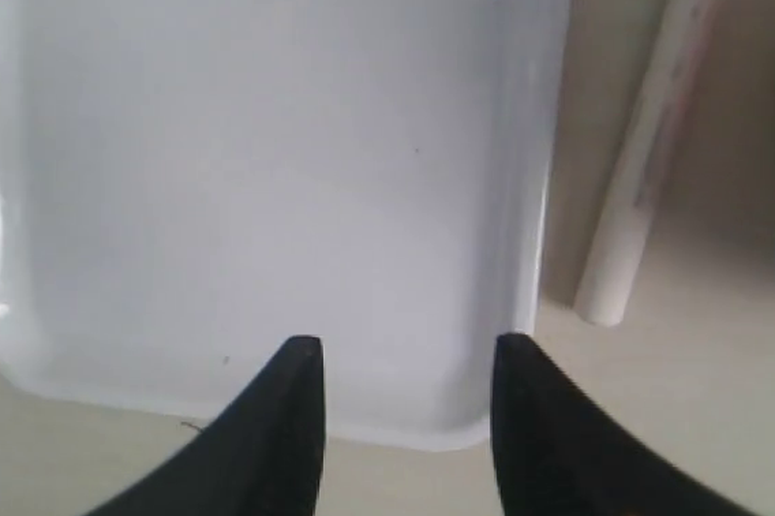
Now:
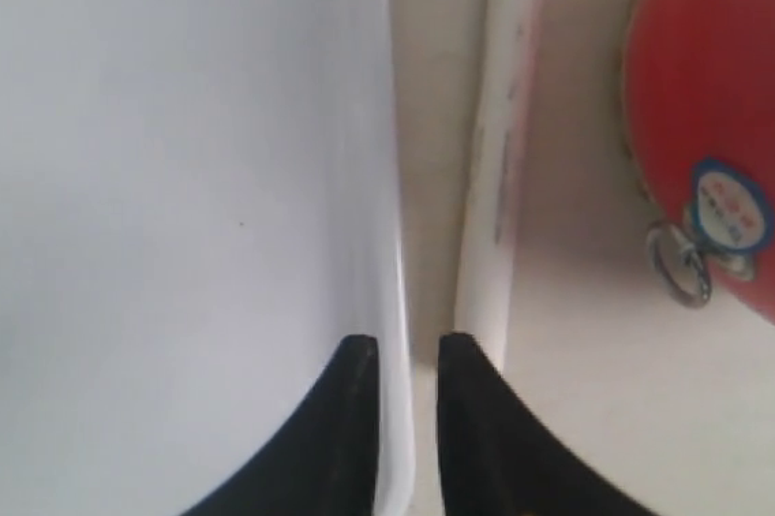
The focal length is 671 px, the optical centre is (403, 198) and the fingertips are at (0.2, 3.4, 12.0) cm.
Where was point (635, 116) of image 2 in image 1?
out of view
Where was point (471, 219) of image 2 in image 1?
[616, 181]
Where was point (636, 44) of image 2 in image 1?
out of view
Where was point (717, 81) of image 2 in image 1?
out of view
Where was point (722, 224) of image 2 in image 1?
out of view
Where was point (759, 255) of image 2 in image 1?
out of view
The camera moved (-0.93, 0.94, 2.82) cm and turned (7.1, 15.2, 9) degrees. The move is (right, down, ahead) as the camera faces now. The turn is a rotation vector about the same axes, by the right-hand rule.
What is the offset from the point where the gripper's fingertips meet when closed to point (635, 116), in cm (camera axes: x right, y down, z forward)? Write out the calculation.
Same point in image 1: out of view, so can't triangulate
Depth by eye: about 16.1 cm
Right of the camera = (x - centre x) * depth / focal length = (635 - 403) * 16.1 / 671 = 5.6 cm
Down from the camera = (y - centre y) * depth / focal length = (116 - 198) * 16.1 / 671 = -2.0 cm
From the fingertips = (right, down, depth) - fingertips = (5.6, -2.0, 16.1) - (0.2, 3.4, 12.0) = (5.4, -5.4, 4.1) cm
Between the fingers? no
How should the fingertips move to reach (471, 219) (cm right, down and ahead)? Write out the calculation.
Same point in image 1: (616, 181)
Lens distortion: small
With the camera's turn undone = (616, 181) rotated by (-7.1, -15.2, -9) degrees = (433, 245)
Shift in x = 433 - 471 = -38 px
Pixels from centre = 433 - 403 = 30 px
Depth = (focal length * move right - pixels from centre * move ahead) / shift = (671 * (-0.93) - 30 * 2.82) / (-38) = (-624.03 - 84.6) / (-38) = -708.63 / (-38) = 18.6 cm
Right of the camera = (x - centre x) * depth / focal length = (471 - 403) * 18.6 / 671 = 1.9 cm
Down from the camera = (y - centre y) * depth / focal length = (219 - 198) * 18.6 / 671 = 0.6 cm
From the fingertips = (right, down, depth) - fingertips = (1.9, 0.6, 18.6) - (0.2, 3.4, 12.0) = (1.7, -2.8, 6.6) cm
Between the fingers? no
